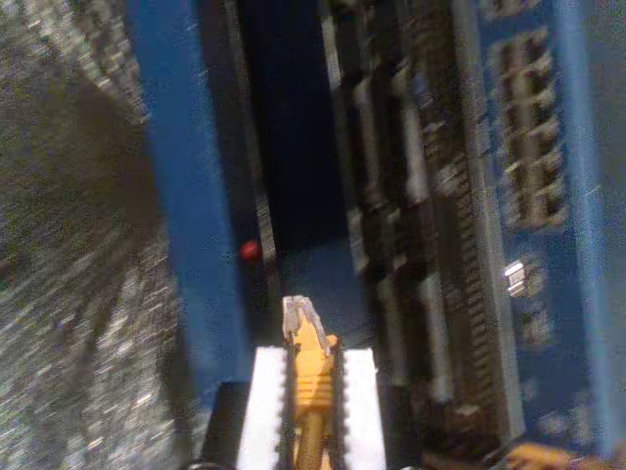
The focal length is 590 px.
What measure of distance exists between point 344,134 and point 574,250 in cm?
15.3

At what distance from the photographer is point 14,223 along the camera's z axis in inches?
12.69

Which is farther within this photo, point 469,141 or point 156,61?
point 156,61

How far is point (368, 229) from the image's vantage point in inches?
14.51

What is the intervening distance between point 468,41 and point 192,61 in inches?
9.16

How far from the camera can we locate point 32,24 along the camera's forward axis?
1.070 feet

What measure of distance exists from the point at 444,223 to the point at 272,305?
0.613 ft

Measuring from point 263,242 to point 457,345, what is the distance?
185 millimetres

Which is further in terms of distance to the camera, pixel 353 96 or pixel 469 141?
pixel 353 96

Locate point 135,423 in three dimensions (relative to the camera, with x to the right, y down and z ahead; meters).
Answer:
(-0.112, 0.116, 0.365)

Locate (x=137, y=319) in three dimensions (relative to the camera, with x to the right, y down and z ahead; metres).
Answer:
(-0.113, 0.054, 0.370)

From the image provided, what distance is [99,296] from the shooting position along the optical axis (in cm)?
35.4

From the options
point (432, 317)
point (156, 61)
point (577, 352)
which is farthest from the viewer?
point (156, 61)

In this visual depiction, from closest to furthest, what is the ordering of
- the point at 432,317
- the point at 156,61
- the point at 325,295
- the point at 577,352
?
1. the point at 577,352
2. the point at 432,317
3. the point at 156,61
4. the point at 325,295

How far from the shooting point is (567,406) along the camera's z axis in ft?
1.028

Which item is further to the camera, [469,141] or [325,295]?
[325,295]

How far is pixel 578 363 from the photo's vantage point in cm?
30.3

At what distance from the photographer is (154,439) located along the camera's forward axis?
14.71 inches

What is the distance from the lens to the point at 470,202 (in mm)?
324

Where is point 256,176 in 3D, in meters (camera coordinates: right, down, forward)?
(-0.050, -0.044, 0.466)

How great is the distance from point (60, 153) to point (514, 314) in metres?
0.267

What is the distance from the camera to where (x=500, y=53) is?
304 mm

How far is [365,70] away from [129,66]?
14.5 cm
